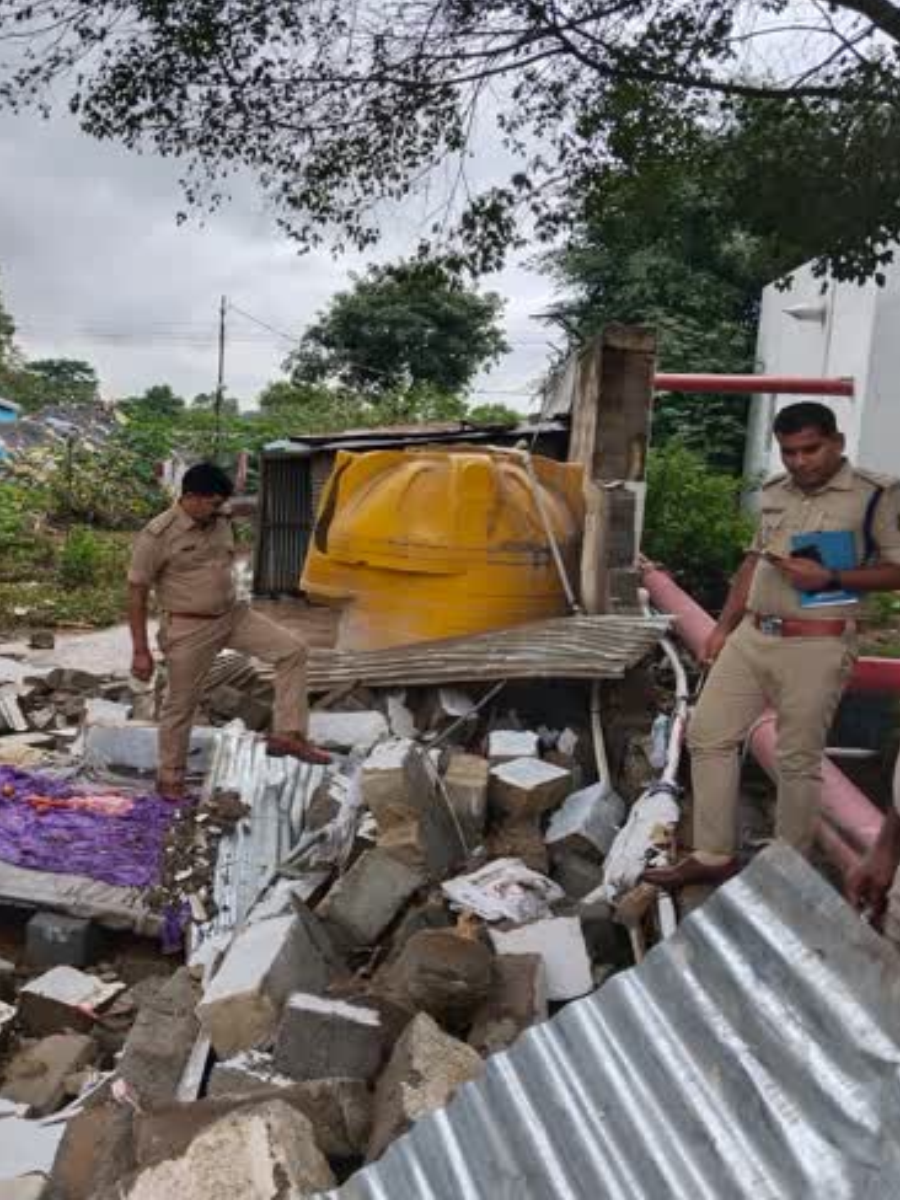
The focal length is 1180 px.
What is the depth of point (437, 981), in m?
3.047
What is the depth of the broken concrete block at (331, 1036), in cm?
273.2
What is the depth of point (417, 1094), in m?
2.568
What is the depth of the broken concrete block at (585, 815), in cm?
440.6
